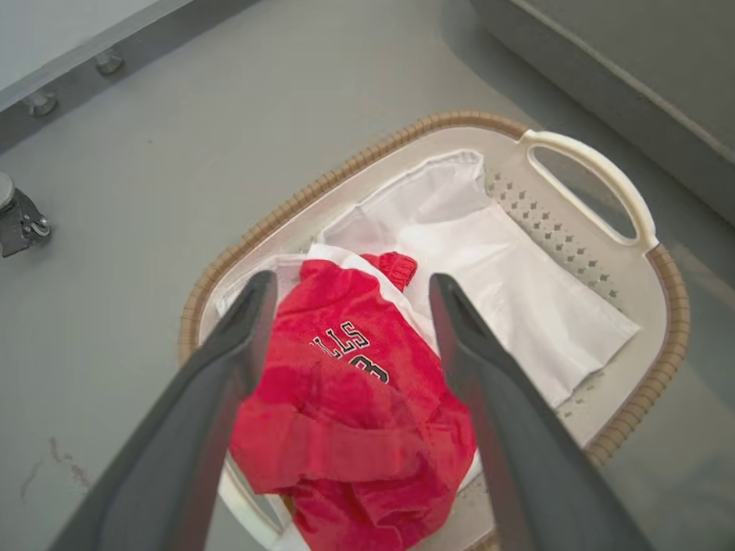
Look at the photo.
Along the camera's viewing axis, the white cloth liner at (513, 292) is 0.325 m out.
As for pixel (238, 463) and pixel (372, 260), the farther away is pixel (372, 260).
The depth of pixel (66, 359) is 0.372 m.
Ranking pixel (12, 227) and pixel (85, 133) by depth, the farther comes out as pixel (85, 133).
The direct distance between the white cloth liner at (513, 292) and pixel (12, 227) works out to 0.500 m.
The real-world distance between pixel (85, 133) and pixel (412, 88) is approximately 0.434 m.
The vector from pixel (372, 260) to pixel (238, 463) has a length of 0.191 m.
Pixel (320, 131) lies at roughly 0.463 m from the camera.
